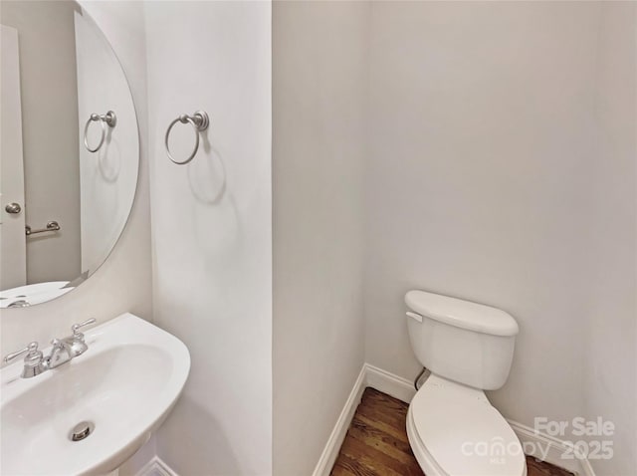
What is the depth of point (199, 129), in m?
0.90
